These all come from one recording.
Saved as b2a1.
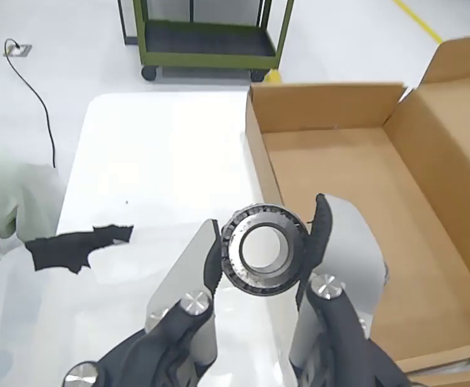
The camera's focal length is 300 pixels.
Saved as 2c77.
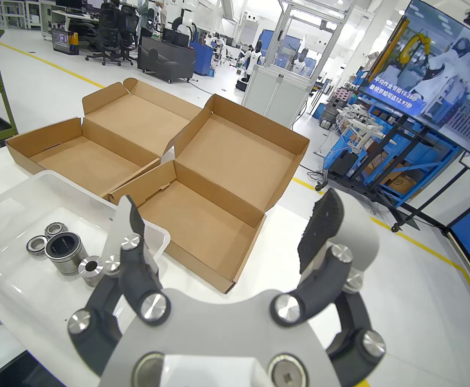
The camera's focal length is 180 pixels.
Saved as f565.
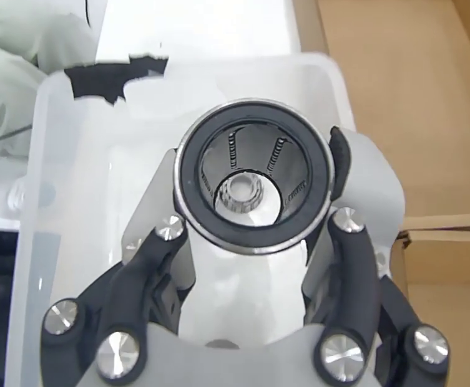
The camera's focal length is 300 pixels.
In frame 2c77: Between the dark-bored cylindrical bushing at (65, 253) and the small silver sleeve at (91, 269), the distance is 4.7cm.
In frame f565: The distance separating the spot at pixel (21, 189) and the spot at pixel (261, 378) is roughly 54.6cm.
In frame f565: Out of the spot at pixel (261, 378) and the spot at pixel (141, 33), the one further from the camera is the spot at pixel (141, 33).
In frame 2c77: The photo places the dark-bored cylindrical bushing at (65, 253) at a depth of 27.1cm.
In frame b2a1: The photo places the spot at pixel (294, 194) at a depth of 34.7cm.
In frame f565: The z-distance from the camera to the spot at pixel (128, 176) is 26.6cm.
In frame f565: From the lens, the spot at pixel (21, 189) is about 47.9cm away.
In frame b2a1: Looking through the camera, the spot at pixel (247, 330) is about 25.4cm away.
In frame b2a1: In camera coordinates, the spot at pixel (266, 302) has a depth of 26.8cm.
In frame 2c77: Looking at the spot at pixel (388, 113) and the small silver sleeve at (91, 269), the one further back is the spot at pixel (388, 113).
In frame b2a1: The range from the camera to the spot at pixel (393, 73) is 172.1cm.
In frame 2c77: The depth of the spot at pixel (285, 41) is 237.6cm.
